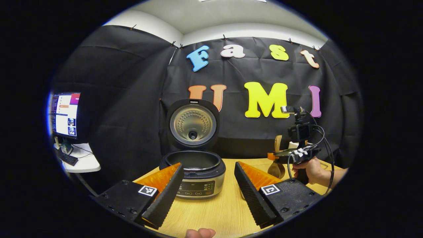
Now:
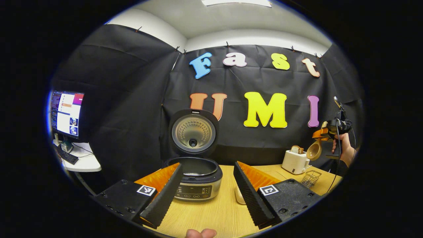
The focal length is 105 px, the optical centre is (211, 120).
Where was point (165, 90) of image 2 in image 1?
[162, 84]
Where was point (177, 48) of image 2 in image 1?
[173, 43]
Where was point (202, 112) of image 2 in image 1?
[201, 102]
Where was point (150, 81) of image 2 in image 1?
[147, 76]
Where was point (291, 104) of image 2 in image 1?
[292, 94]
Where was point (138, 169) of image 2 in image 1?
[138, 167]
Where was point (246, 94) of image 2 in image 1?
[245, 84]
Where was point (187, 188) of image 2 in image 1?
[188, 185]
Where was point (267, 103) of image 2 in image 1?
[268, 93]
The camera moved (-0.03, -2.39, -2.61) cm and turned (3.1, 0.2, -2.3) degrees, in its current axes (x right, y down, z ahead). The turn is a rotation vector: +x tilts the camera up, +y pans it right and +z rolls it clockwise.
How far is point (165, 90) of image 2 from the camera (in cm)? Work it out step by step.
In image 1: (162, 84)
Lens distortion: too large to triangulate
Depth by eye ≈ 92.9 cm
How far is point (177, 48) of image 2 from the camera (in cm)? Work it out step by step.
In image 1: (173, 43)
Lens distortion: too large to triangulate
Depth by eye ≈ 96.3 cm
